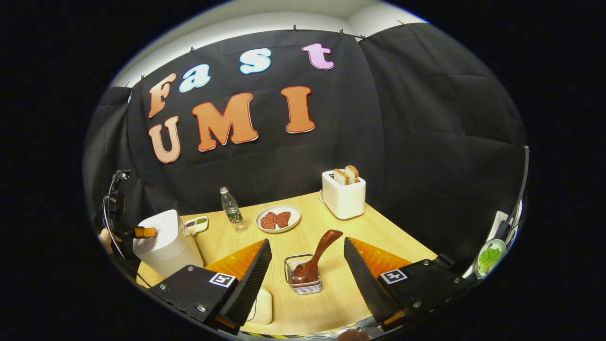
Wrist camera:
**Question:** What's the distance from my viewpoint to the wooden spoon at pixel x=315, y=258 (cm)?
**Answer:** 25.6 cm

**Question:** What's the z-distance of the small dish at pixel x=196, y=223 from the camera (cm)?
**Answer:** 60.7 cm

**Question:** Which one is farther, camera-wise: the point at x=267, y=274 or the point at x=235, y=99?
**Answer:** The point at x=235, y=99

**Question:** Taking depth into account, what's the distance between the wooden spoon at pixel x=315, y=258 and the small dish at pixel x=196, y=223 (cm)?
**Answer:** 69.8 cm

**Question:** How far back from the lens is the point at x=254, y=76 (cm)?
**Answer:** 64.0 cm

**Question:** Find out if the point at x=369, y=222 is farther than 30 cm from the camera
**Answer:** Yes

**Question:** I want to know how far the point at x=303, y=149 is from the point at x=267, y=274. (Unit: cm)
**Answer:** 69.6 cm

**Question:** what depth is the point at x=280, y=87 at
(Unit: cm)
**Answer:** 69.3 cm

